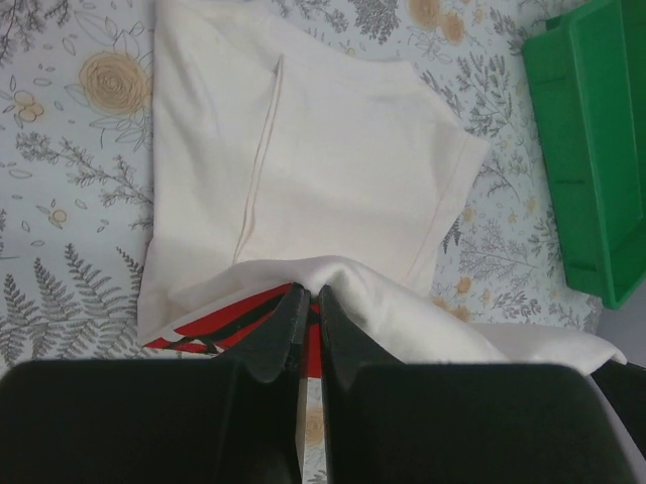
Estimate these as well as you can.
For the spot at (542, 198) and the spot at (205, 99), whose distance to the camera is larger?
The spot at (542, 198)
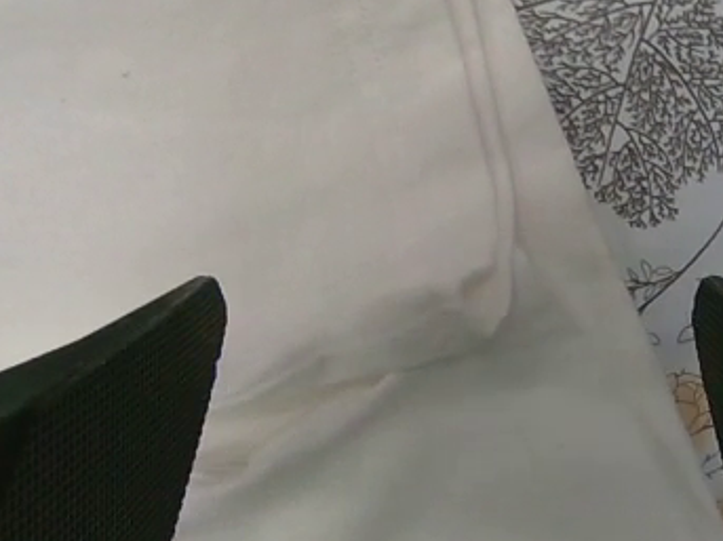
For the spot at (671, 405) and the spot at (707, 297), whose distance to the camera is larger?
The spot at (671, 405)
